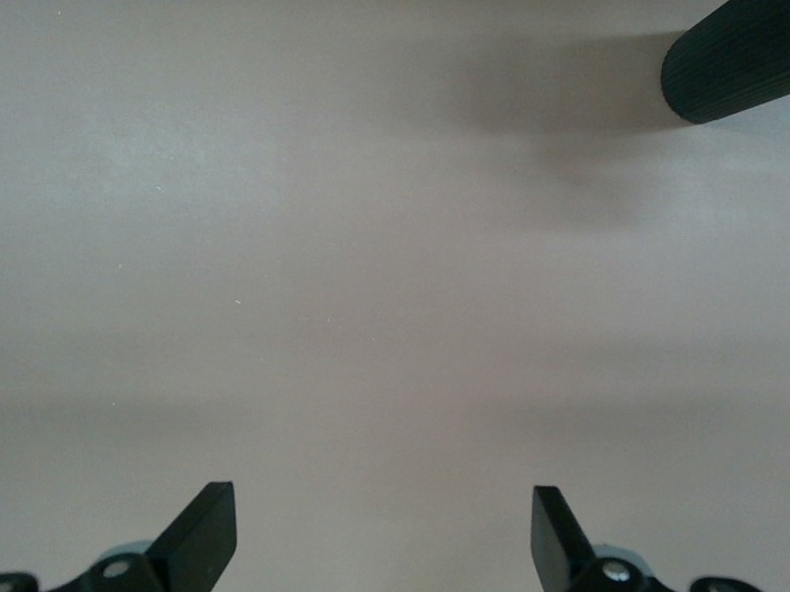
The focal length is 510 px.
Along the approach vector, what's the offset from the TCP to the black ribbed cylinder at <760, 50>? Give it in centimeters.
Estimated 23.4 centimeters.
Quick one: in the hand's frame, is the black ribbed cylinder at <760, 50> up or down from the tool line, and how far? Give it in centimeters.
Move the gripper 23.0 centimeters up.
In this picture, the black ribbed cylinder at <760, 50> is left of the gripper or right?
Pretty sure it's right.
